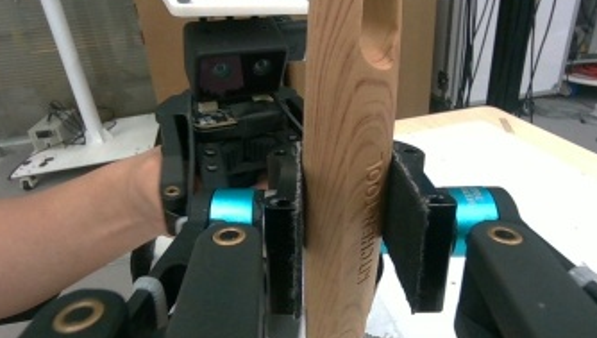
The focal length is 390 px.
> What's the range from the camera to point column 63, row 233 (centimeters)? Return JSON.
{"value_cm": 27.2}
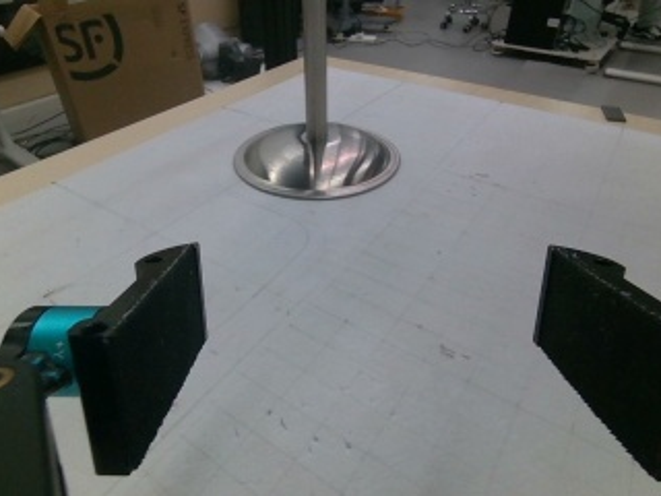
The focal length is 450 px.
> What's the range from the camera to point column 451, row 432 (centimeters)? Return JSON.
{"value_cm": 20.2}
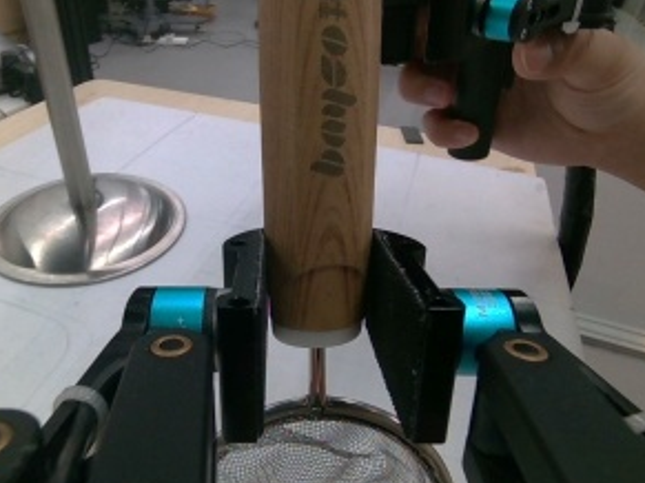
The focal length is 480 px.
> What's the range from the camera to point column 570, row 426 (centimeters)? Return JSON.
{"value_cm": 5.6}
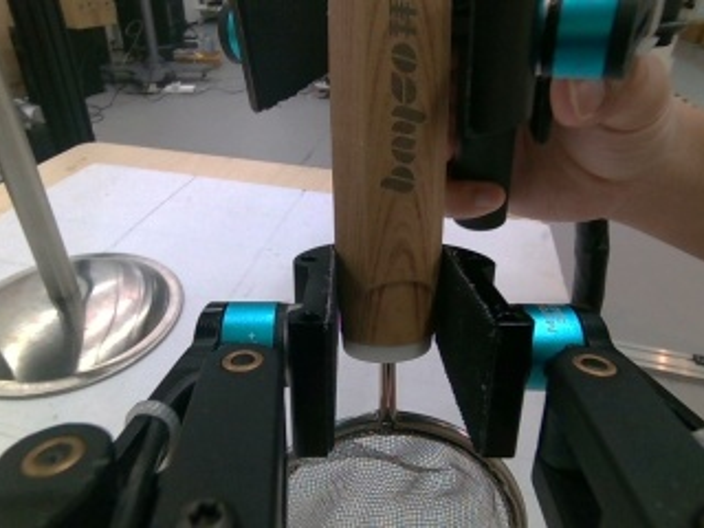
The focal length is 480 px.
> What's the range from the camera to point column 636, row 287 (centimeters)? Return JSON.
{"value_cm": 148.3}
